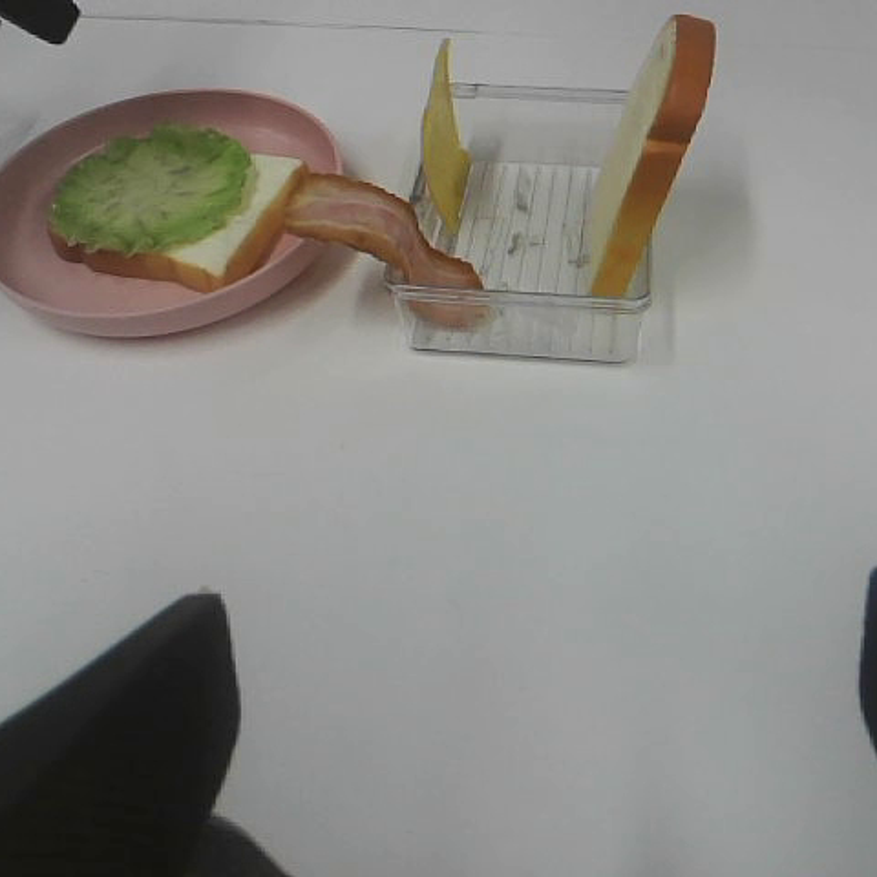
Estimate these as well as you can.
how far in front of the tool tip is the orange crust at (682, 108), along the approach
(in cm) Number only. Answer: 32.2
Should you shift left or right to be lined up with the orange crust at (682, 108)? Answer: right
